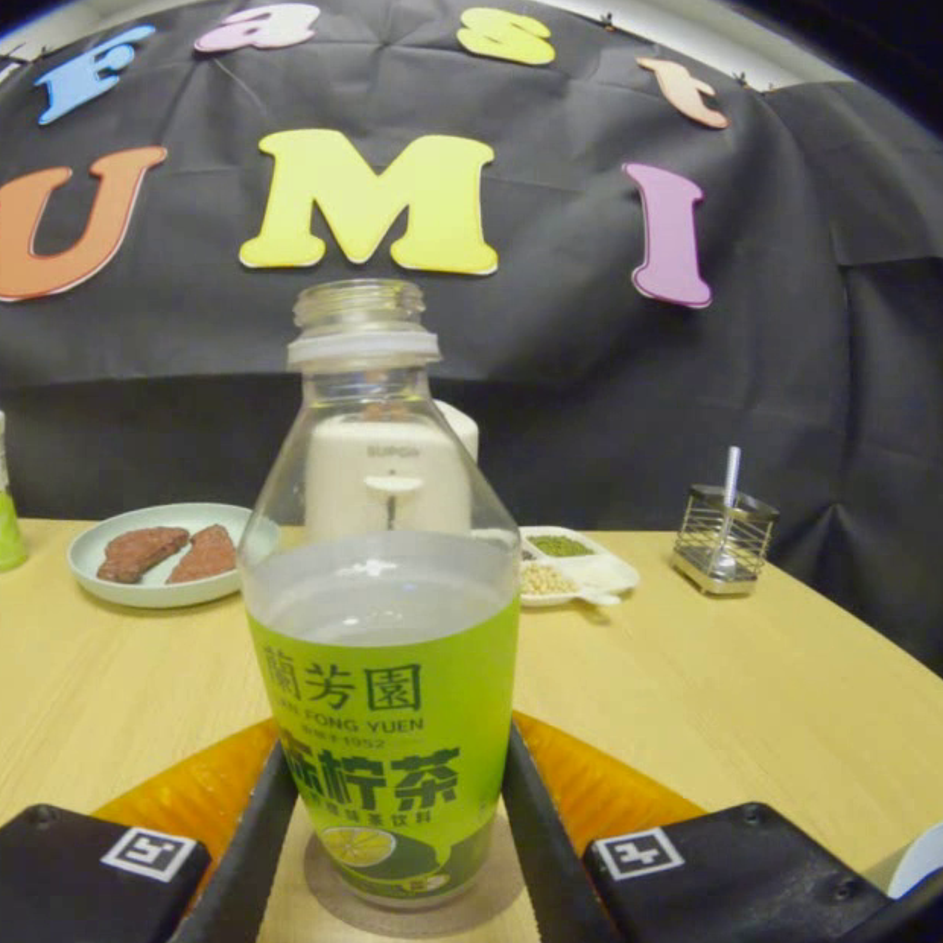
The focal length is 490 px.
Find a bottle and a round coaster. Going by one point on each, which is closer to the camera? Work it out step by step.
Bottle: pixel (381, 536), depth ≈ 9.6 cm
Round coaster: pixel (495, 885), depth ≈ 13.7 cm
Comparison: 9.6 < 13.7
Closer to the camera: bottle
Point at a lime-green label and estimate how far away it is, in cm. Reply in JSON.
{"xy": [394, 714], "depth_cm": 9.3}
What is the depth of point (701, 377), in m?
0.611
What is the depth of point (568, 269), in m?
0.538
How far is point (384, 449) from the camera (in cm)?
10.0
